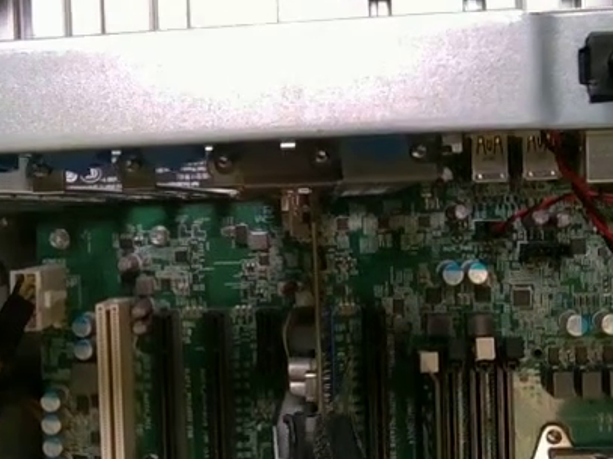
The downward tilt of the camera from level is 86°.
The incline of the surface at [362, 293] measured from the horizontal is 5°.
